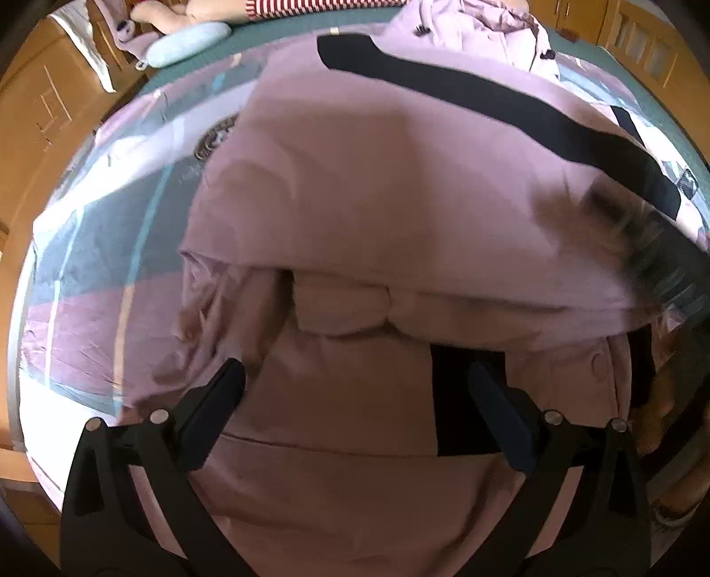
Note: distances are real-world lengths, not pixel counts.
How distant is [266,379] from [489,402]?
0.091 meters

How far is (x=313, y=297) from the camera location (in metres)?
0.116

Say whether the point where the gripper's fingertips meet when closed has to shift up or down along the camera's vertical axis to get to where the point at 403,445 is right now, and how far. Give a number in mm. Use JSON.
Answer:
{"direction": "down", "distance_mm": 32}

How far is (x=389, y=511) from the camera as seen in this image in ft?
0.255

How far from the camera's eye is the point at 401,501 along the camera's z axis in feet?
0.264

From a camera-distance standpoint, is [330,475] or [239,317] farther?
[239,317]

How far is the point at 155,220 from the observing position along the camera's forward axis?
213 millimetres

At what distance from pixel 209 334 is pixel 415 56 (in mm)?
333

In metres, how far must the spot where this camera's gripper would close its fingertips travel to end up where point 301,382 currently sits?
0.032

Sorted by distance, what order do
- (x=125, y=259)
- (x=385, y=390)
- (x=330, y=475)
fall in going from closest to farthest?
(x=330, y=475) → (x=385, y=390) → (x=125, y=259)

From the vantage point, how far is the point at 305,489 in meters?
0.082

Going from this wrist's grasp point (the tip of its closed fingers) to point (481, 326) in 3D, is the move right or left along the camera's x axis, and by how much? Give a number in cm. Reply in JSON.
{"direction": "right", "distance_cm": 5.6}

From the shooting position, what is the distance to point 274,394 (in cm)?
10.6

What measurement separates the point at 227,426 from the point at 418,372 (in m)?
0.088

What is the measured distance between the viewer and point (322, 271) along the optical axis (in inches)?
4.47

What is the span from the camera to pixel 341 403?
10.6cm

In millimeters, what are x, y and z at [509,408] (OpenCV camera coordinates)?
(49, 40, 70)

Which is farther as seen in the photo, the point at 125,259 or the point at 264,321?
the point at 125,259

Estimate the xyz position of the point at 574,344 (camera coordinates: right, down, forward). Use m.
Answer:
(0.125, 0.035, 0.116)

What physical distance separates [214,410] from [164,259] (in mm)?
174

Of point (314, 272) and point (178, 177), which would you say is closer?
point (314, 272)

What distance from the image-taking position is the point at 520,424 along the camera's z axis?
6.2cm

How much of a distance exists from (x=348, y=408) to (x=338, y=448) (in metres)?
0.018

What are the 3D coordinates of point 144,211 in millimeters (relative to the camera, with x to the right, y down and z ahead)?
(-226, -76, 220)

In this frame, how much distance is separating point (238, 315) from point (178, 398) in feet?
0.174

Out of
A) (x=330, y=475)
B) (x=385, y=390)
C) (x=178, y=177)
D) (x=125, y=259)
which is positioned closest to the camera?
(x=330, y=475)

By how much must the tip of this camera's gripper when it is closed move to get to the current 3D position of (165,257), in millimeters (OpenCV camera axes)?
(-164, -57, 63)
